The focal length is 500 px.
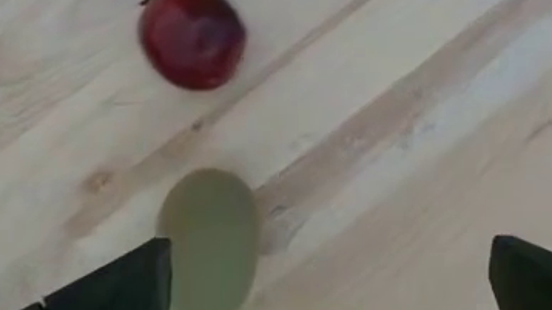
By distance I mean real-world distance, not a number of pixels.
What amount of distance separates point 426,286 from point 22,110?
0.239 m

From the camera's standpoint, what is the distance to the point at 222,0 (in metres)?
0.223

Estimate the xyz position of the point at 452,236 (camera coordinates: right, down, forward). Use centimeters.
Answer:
(10.2, 4.7, 28.4)

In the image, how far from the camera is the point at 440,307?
0.291 m

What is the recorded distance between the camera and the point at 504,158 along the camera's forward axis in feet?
0.918

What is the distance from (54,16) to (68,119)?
0.166 feet

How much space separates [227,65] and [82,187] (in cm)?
10.4

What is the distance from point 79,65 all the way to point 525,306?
8.92 inches

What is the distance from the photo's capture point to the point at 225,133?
10.36 inches

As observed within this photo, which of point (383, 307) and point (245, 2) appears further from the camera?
point (383, 307)

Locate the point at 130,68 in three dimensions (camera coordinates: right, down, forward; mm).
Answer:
(-73, -43, 253)

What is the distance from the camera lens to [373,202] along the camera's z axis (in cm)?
27.7

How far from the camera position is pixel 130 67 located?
25.3 cm

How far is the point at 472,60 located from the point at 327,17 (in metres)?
0.083

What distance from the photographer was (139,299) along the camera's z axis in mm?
87

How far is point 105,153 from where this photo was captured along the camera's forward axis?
25.9 centimetres

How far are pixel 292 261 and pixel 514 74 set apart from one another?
0.524 ft

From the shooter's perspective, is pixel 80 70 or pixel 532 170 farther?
pixel 532 170

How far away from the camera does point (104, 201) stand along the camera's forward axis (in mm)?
263

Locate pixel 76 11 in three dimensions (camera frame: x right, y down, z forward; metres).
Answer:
(-0.098, -0.070, 0.246)

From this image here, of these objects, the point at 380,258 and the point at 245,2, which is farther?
the point at 380,258
